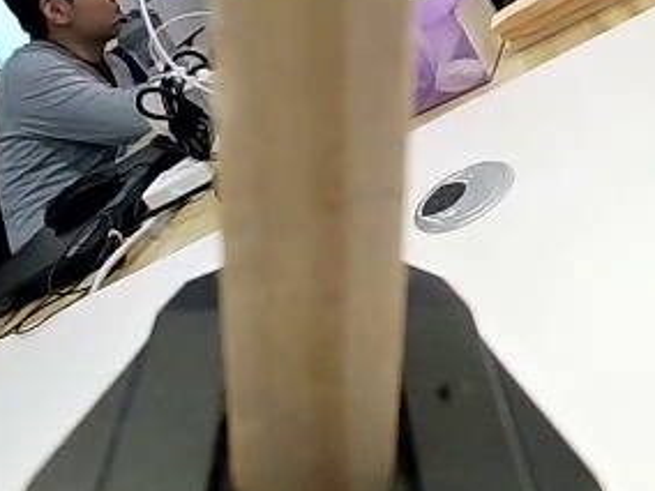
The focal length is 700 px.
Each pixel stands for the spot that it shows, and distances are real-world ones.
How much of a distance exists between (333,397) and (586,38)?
0.468 meters

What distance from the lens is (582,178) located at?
32.3 cm

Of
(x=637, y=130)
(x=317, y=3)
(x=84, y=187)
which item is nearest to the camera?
(x=317, y=3)

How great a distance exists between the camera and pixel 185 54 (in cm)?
79.7

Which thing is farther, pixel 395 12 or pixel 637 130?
pixel 637 130

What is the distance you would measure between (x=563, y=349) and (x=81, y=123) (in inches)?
48.91

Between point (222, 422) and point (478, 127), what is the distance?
0.387 m

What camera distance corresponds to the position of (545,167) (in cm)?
34.8

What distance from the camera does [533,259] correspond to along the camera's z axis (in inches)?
11.72

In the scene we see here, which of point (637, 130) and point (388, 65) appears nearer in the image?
point (388, 65)

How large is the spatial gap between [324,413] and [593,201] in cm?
27.1

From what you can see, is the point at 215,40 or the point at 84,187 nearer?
the point at 215,40

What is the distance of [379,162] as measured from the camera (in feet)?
0.173

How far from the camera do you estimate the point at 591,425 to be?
219 millimetres

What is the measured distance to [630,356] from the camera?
23.0 cm

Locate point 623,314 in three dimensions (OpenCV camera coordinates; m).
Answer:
(0.102, 0.024, 0.245)

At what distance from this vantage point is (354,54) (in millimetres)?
49

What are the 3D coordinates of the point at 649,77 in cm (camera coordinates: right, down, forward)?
(16.4, -8.6, 35.8)

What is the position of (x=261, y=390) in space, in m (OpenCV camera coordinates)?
(-0.006, 0.012, 0.059)

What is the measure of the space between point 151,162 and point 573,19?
551mm

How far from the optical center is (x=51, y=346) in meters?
0.580

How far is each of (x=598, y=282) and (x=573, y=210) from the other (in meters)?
0.052

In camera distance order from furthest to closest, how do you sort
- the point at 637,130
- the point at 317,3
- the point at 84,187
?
the point at 84,187
the point at 637,130
the point at 317,3
